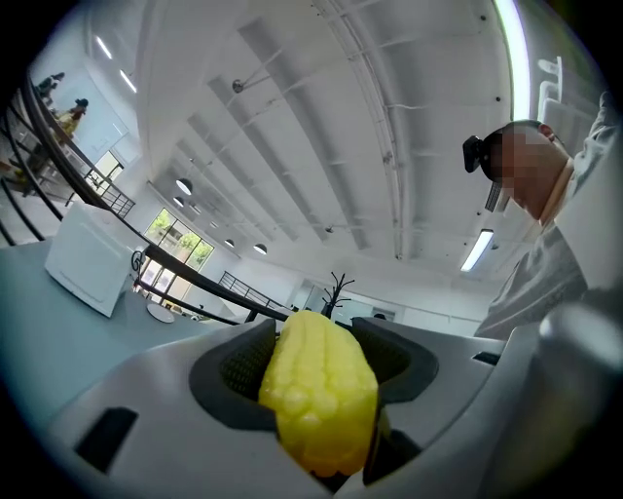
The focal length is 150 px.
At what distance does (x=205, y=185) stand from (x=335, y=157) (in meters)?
5.384

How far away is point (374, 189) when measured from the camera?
2.645 meters

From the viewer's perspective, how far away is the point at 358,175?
8.390ft

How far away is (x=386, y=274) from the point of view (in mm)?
3944

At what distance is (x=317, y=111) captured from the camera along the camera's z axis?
1.814m

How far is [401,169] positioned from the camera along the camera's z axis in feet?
5.914

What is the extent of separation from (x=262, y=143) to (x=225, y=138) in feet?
3.999

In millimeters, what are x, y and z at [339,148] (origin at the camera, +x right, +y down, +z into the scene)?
(475, -1738, 2252)

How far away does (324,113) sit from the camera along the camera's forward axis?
1807 millimetres

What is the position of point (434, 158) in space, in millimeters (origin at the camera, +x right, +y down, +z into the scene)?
(1742, -1279, 1528)

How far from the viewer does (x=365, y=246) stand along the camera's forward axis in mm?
4404

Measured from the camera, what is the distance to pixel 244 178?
13.322 ft

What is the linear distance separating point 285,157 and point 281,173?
1.633 feet

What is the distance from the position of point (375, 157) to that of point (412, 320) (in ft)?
14.829

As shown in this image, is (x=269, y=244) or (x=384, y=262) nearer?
(x=384, y=262)

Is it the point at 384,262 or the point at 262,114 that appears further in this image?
the point at 384,262

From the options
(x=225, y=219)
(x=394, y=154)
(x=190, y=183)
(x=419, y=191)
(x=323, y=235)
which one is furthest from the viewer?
(x=225, y=219)
